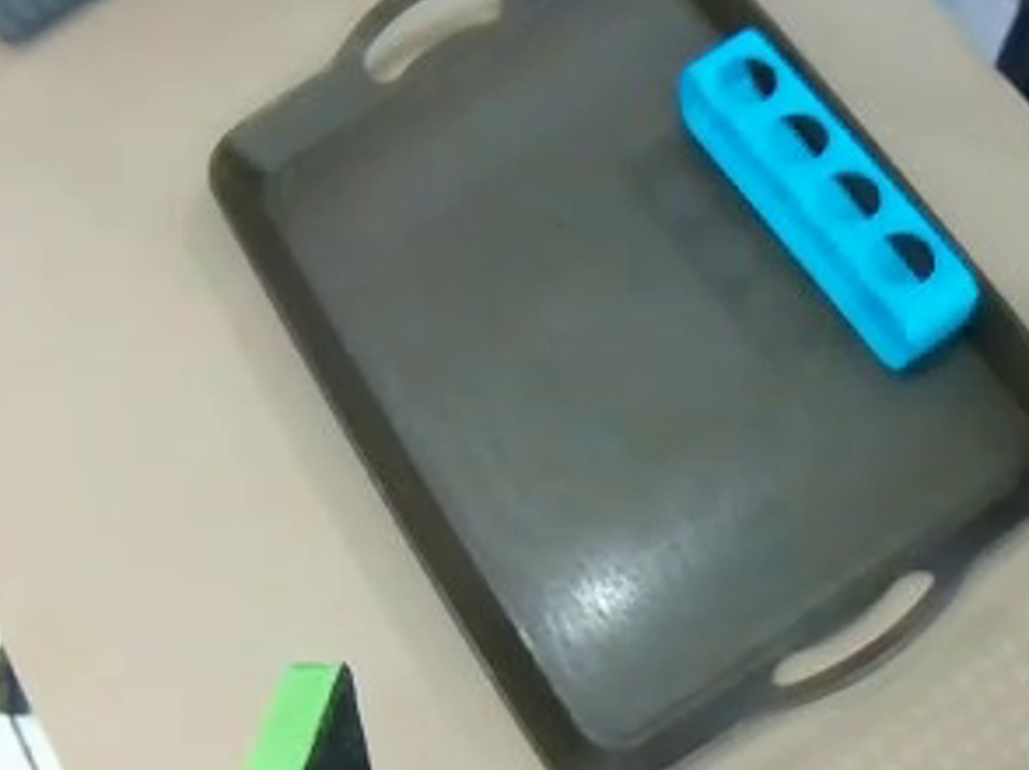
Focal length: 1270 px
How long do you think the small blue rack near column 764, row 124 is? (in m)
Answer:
It measures roughly 0.174 m.
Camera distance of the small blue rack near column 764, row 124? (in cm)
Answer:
Its depth is about 57.7 cm.
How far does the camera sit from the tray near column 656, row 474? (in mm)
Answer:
I'd say 581 mm.
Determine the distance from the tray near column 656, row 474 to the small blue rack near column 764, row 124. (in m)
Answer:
Somewhere around 0.168 m.
